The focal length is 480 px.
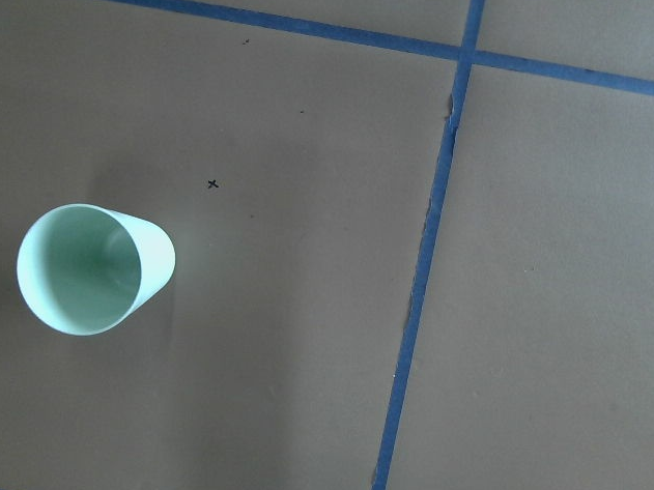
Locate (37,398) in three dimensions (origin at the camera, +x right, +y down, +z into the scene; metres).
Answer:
(-0.225, 0.119, 0.371)

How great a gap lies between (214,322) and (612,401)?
0.305 m

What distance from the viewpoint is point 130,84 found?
353mm

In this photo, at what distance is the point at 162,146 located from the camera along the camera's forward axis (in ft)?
1.166

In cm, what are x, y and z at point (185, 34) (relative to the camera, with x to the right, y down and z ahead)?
(-10.4, -15.4, 35.0)

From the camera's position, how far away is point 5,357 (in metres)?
0.370

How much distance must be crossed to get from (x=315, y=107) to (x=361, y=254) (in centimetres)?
11.3

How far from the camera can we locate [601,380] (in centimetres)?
35.7

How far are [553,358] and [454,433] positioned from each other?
93 mm

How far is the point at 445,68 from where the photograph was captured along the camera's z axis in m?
0.346

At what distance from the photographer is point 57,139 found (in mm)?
357

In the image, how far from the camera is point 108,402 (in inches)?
14.55

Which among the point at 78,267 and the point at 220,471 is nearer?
the point at 78,267

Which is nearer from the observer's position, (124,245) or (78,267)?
(78,267)

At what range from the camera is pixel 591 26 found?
34.1cm

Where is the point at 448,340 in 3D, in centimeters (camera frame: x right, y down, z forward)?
(9.1, 7.1, 35.9)

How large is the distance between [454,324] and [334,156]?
0.154 m

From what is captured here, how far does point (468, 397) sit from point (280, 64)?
0.284m

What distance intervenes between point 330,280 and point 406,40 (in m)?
0.183

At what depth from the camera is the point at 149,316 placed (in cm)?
36.4
